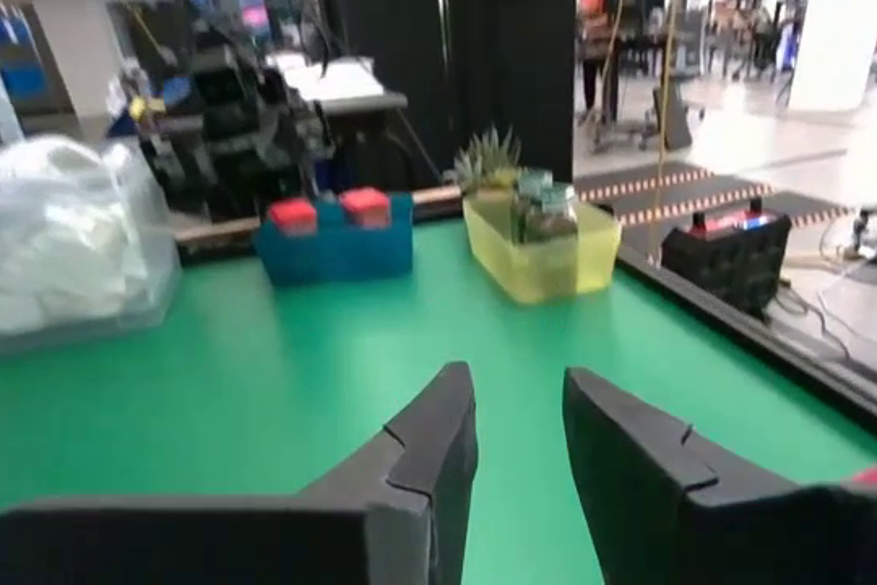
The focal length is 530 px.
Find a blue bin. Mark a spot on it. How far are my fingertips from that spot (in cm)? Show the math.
Where the fingertips would meet: at (521, 385), depth: about 10.9 cm
Blue bin: at (333, 252), depth: about 60.3 cm
Ahead = object depth - fingertip depth = 60.3 - 10.9 = 49.4 cm
Right of the fingertips: about -16.7 cm
Down from the fingertips: about -6.8 cm
Distance = sqrt(ahead^2 + right^2 + down^2) = sqrt(49.4^2 + (-16.7)^2 + (-6.8)^2) = 52.6 cm
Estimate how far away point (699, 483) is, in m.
0.060
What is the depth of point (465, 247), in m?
0.695
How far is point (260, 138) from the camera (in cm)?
51.4
